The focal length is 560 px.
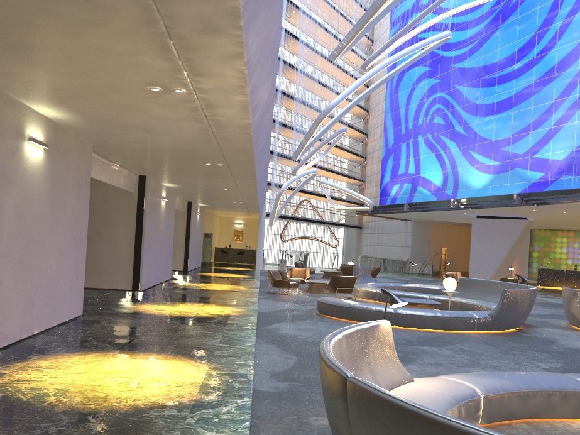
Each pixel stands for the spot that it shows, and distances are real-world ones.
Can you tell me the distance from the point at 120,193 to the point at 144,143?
6.18 metres

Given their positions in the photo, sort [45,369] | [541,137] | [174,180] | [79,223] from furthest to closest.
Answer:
[541,137]
[174,180]
[79,223]
[45,369]

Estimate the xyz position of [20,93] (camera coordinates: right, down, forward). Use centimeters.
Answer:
(-356, -163, 738)

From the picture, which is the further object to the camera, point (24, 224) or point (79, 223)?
point (79, 223)

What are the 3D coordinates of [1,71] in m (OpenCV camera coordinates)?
(-3.29, -1.66, 6.39)

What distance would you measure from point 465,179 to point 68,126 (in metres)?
27.7

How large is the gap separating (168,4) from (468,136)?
103 feet

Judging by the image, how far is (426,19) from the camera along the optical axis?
38733mm

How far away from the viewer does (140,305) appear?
13.2 meters

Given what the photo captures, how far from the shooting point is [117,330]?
31.3 ft

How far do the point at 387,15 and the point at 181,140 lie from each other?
5330 centimetres

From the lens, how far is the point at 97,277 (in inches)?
644

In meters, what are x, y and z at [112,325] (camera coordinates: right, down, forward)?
(-3.25, 1.98, 10.10)

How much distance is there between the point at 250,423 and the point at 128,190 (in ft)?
38.5

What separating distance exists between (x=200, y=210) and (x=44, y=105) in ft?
74.0

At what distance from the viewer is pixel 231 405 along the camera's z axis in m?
5.62

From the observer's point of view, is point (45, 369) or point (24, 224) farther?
point (24, 224)

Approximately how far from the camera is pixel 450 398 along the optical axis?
4942 mm

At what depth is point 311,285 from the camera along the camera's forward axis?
1931 centimetres

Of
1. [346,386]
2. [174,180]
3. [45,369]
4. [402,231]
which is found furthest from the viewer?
[402,231]

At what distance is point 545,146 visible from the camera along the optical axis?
27.7m

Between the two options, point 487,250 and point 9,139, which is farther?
point 487,250

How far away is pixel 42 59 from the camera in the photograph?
5.86m
